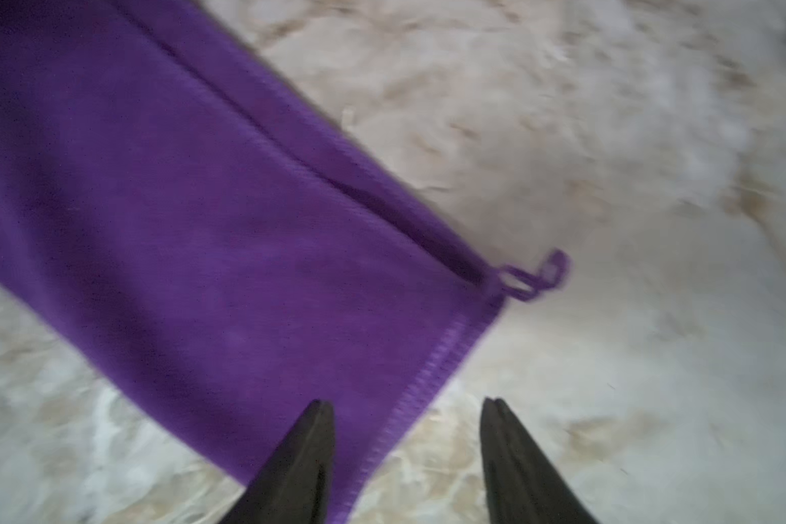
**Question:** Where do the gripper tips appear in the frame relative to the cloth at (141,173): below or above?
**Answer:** Below.

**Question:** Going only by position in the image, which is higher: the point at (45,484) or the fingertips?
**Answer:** The fingertips.

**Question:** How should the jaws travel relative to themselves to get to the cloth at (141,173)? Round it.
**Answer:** Left 13 centimetres, then up 3 centimetres, then forward 9 centimetres.

